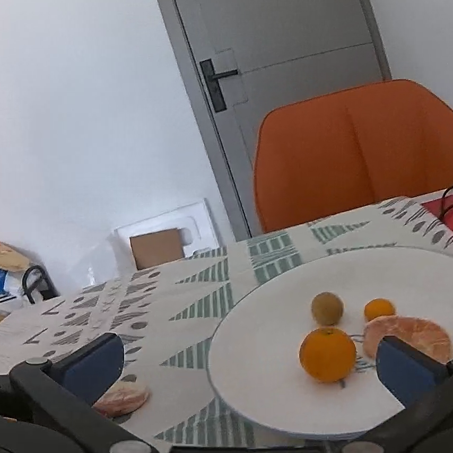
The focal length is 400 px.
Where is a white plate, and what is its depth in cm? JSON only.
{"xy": [255, 372], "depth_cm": 27.4}
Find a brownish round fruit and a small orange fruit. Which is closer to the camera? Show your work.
Brownish round fruit: pixel (326, 307), depth ≈ 30.8 cm
Small orange fruit: pixel (329, 353), depth ≈ 24.5 cm
Compare the depths: 24.5 < 30.8
Closer to the camera: small orange fruit
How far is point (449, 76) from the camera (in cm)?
110.1
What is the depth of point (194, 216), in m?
1.770
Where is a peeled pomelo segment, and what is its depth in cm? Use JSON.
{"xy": [420, 333], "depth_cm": 24.3}
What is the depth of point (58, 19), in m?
1.462
